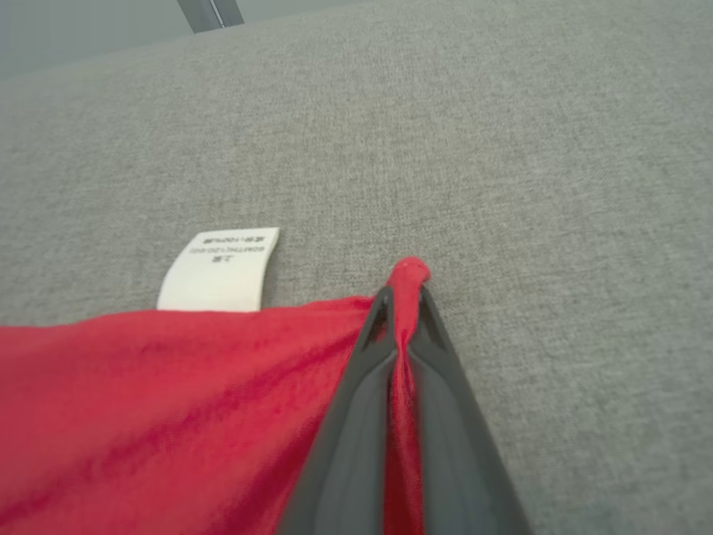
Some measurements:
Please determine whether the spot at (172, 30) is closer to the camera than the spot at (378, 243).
no

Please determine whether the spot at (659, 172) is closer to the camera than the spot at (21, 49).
yes

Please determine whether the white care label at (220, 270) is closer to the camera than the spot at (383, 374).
no

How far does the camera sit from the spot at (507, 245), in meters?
0.100

